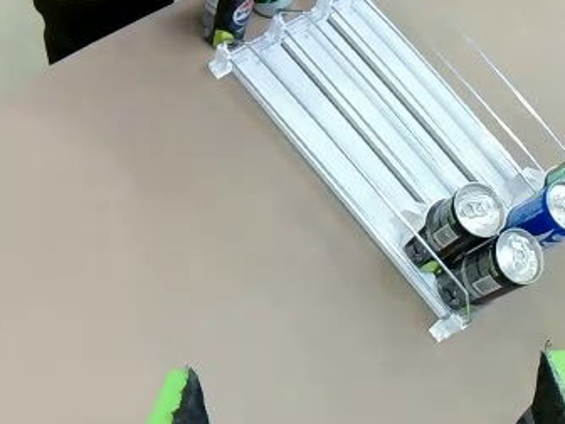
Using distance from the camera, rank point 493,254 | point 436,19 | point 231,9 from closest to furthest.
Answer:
point 493,254, point 231,9, point 436,19

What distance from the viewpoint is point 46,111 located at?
0.586m

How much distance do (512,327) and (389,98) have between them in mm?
292

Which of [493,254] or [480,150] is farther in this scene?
[480,150]

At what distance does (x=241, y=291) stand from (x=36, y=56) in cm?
131.5

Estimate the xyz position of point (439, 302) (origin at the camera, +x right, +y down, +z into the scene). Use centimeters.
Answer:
(16.0, 9.3, 60.5)

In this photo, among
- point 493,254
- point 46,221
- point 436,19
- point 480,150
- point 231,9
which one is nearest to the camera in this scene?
point 493,254

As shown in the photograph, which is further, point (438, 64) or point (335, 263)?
point (438, 64)

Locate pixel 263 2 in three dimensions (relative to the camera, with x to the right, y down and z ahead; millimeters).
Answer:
(-24, -240, 672)

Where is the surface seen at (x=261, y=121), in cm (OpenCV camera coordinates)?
(-2.3, -9.5, 63.7)

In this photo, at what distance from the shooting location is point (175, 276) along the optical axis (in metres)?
0.560

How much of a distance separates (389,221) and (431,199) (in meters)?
0.061

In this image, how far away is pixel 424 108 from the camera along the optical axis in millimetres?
688

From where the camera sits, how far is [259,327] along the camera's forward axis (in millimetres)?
562

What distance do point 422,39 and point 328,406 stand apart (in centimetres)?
46.2

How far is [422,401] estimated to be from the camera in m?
0.572

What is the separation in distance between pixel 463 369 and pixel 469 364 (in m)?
0.010

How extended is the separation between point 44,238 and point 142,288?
0.343 ft

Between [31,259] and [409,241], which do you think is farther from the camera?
[409,241]

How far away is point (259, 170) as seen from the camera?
61.8 cm

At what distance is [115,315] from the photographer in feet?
1.753

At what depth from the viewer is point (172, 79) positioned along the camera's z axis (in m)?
0.631

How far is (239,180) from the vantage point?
609 millimetres
